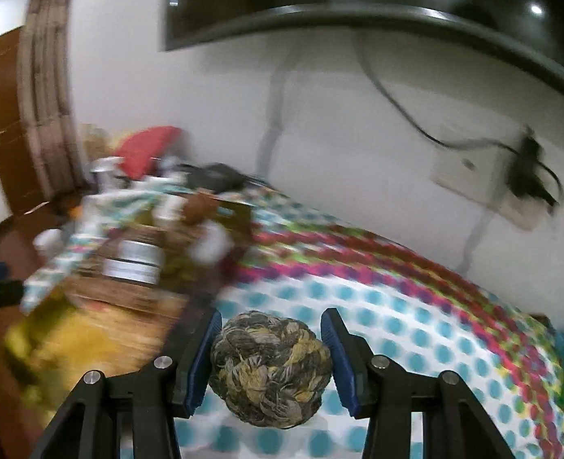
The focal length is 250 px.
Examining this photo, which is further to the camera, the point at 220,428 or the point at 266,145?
the point at 266,145

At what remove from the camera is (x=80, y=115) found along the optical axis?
141.0 cm

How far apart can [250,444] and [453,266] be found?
1.189 ft

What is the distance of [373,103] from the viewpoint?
0.310 m

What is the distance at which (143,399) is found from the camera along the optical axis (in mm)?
51

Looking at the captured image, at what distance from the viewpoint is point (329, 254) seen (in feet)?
1.120

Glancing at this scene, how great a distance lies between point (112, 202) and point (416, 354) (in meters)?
0.567

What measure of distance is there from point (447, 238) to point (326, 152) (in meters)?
0.234

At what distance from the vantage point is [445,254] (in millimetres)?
326

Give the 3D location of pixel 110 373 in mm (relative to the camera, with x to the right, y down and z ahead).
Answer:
(-114, 93, 117)

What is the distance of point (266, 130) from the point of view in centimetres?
45.0

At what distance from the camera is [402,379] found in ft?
0.205

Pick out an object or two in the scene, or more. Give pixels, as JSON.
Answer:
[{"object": "woven rope ball", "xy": [271, 372]}]

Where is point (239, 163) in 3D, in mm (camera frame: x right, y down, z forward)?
(-91, -144, 531)

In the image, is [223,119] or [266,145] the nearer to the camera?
[266,145]

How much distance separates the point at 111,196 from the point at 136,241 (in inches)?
12.72

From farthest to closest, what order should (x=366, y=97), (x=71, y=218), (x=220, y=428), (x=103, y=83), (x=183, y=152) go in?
(x=103, y=83) → (x=183, y=152) → (x=71, y=218) → (x=366, y=97) → (x=220, y=428)

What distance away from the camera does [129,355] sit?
0.435 feet
